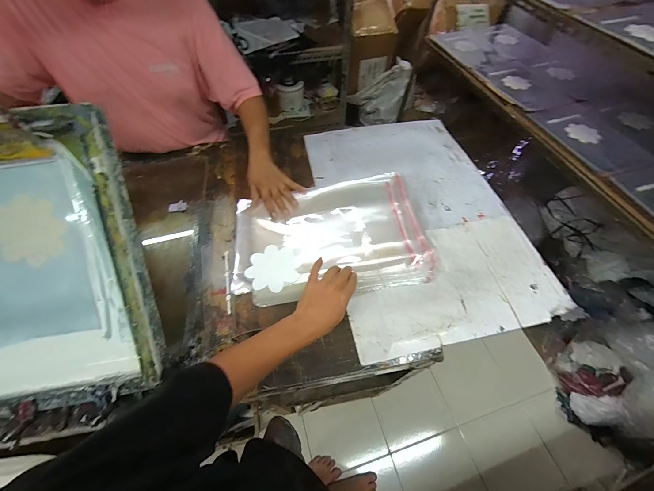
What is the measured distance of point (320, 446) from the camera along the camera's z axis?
3.734ft

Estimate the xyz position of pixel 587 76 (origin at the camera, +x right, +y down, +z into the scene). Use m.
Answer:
(1.165, -0.753, 1.239)

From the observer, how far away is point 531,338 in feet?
4.542

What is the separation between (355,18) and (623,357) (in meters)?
2.174

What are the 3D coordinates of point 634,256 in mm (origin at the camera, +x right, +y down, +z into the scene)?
(1492, 55, 1346)

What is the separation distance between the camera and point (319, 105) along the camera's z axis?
1.702 meters

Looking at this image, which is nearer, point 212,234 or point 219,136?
point 212,234

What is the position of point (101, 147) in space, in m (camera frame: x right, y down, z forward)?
(-0.341, -0.149, 0.421)

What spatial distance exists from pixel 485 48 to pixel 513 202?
1069mm

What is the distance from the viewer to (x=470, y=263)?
637 millimetres

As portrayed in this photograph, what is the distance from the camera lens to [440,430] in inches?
45.48

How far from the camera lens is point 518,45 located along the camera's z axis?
181.8 cm

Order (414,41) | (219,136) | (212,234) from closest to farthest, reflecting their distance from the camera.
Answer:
1. (212,234)
2. (219,136)
3. (414,41)

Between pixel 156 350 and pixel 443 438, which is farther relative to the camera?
pixel 443 438

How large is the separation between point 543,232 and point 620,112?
0.641 m

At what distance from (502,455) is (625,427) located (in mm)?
463

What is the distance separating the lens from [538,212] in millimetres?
1623

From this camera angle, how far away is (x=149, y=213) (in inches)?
33.28

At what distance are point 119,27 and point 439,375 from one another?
1.627 m

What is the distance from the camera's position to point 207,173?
2.703 feet

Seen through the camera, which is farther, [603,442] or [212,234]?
[603,442]

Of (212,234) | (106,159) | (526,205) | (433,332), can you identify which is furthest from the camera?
(526,205)

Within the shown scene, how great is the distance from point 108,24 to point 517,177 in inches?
79.13
